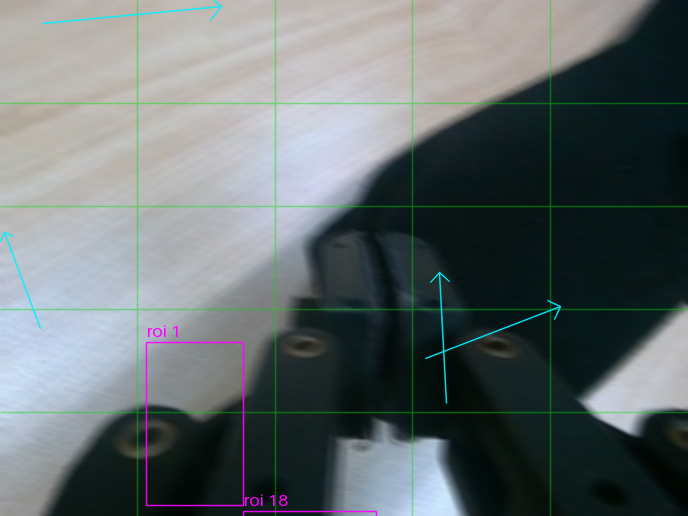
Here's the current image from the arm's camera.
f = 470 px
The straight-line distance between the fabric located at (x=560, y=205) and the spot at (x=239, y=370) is 11.6 centimeters.
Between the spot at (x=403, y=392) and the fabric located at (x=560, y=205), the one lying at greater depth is the fabric located at (x=560, y=205).
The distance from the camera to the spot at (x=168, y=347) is 11.7 centimeters.
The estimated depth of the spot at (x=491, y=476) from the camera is 6.7 centimeters.
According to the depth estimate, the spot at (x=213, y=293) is 12.5 centimeters from the camera.
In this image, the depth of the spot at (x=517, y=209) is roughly 15.0 centimeters.
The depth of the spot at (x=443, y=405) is 8.2 centimeters.
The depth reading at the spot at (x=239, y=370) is 11.9 centimeters.
